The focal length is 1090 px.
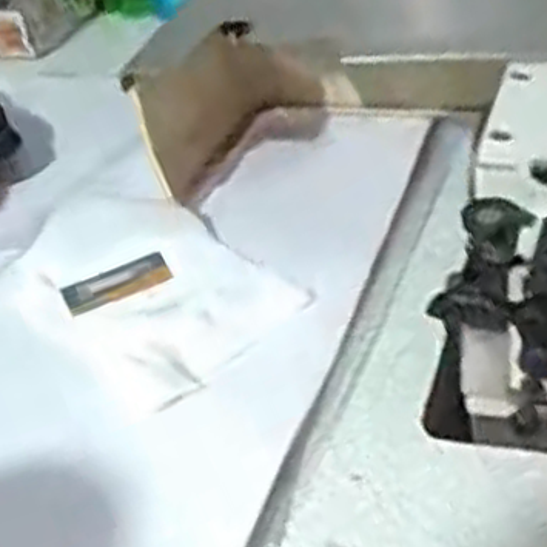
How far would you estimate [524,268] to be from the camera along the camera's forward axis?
32.9 centimetres

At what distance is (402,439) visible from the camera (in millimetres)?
410

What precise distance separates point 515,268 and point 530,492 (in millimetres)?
92

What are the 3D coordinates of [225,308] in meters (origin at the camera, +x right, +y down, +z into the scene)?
(-0.021, 0.016, 0.484)

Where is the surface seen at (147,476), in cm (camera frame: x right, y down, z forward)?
(-4.7, 7.7, 41.1)

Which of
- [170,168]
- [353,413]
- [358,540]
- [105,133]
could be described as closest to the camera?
[358,540]

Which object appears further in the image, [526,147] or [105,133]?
[105,133]

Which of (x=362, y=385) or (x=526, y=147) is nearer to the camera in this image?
(x=526, y=147)

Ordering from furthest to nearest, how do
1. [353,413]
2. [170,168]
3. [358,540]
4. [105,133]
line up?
[105,133] → [170,168] → [353,413] → [358,540]

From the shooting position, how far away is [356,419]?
421 millimetres

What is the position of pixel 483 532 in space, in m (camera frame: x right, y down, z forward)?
(0.072, 0.089, 0.371)

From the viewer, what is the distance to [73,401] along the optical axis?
1.447 feet

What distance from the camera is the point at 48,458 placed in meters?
0.423

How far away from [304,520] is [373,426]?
5.2 centimetres

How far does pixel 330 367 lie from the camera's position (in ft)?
1.462

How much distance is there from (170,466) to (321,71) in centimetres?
23.8

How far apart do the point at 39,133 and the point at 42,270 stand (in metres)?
0.149

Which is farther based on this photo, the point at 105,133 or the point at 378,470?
the point at 105,133

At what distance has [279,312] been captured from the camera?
0.477m

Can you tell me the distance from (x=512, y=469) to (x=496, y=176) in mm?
104

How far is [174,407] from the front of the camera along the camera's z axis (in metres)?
0.436

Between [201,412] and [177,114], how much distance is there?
0.162 metres

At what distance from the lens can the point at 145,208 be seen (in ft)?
1.676
